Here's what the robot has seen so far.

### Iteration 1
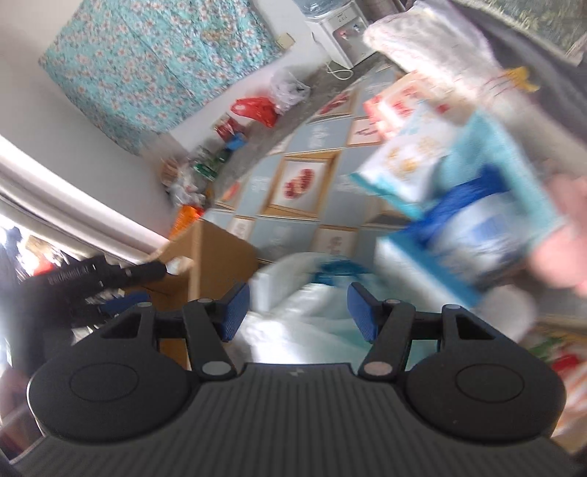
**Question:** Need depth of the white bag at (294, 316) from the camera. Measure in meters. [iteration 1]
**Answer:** Depth: 0.24 m.

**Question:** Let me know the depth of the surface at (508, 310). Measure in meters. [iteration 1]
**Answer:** 0.16 m, roughly.


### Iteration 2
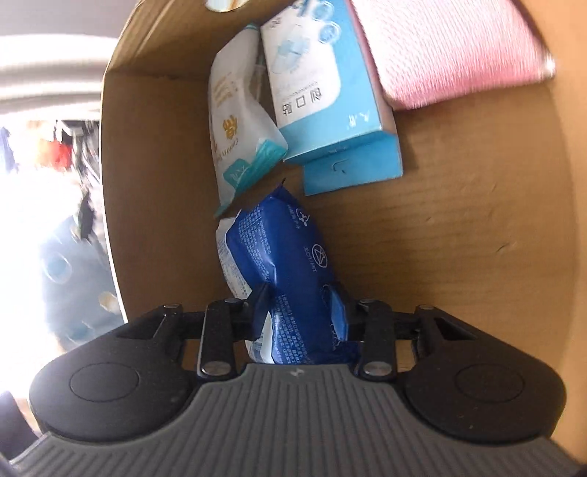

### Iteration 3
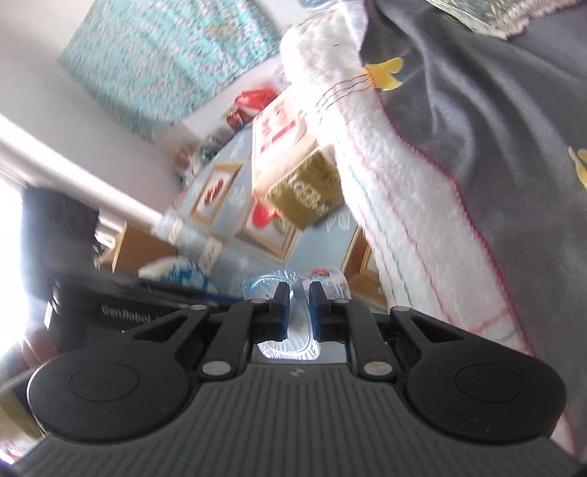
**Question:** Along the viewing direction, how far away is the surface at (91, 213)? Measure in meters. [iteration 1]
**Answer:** Roughly 1.36 m from the viewpoint.

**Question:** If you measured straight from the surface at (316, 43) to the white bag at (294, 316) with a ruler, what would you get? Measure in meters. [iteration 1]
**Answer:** 1.68 m or so.


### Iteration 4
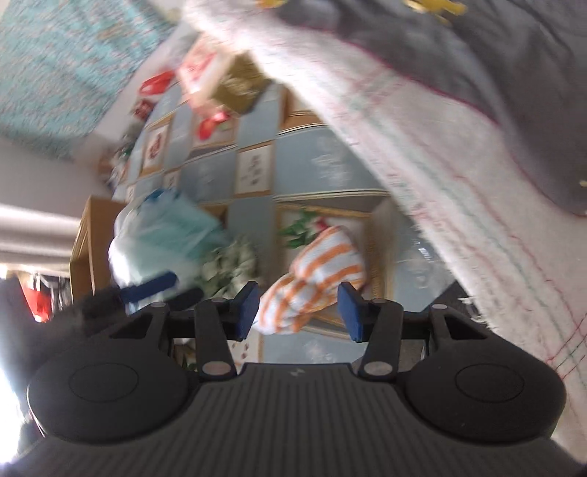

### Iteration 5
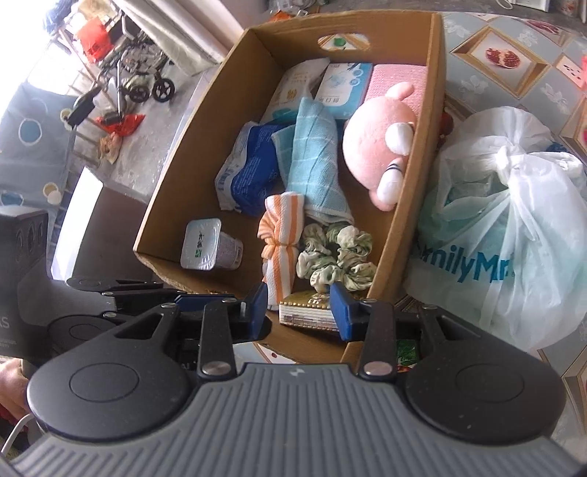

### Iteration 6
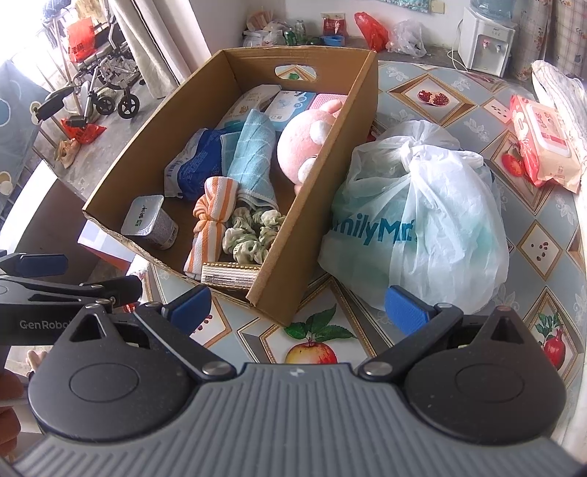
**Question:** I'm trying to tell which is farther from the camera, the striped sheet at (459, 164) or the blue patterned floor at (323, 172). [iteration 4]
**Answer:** The blue patterned floor is deeper.

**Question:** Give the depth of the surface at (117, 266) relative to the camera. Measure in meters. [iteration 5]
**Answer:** I'd say 0.90 m.

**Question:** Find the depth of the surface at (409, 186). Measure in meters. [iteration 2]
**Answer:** Maybe 0.15 m.

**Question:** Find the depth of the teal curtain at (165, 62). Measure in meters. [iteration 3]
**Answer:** I'd estimate 1.42 m.

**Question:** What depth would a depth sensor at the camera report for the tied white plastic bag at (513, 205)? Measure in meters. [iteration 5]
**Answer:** Around 0.16 m.

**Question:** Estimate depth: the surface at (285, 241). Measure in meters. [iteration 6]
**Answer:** Somewhere near 0.21 m.

